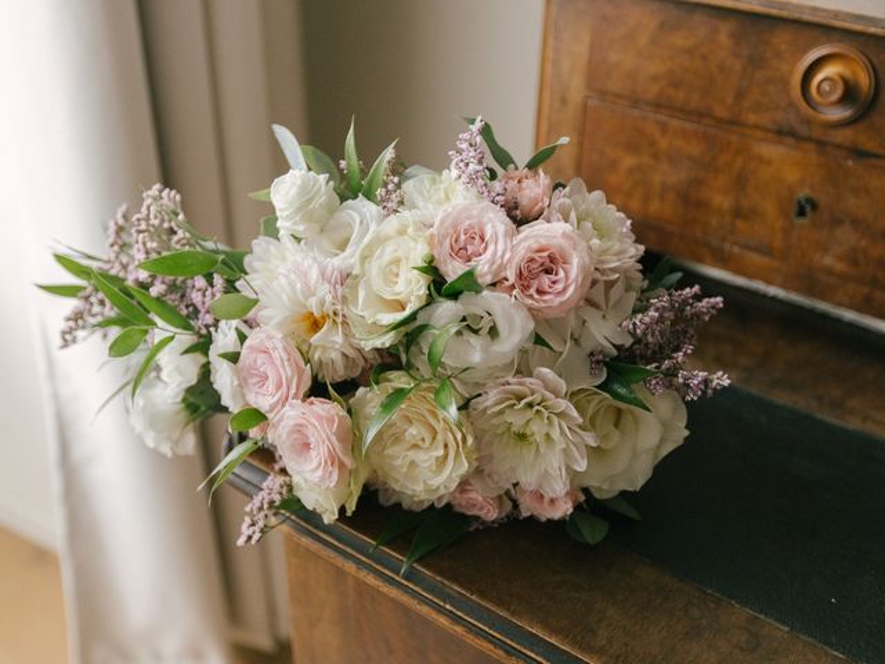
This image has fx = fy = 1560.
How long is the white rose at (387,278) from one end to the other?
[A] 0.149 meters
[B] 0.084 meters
B
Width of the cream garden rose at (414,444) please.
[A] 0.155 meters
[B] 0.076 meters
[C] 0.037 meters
B
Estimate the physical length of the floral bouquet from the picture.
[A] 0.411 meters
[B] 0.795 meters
A
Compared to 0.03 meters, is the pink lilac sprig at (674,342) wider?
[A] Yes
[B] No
A
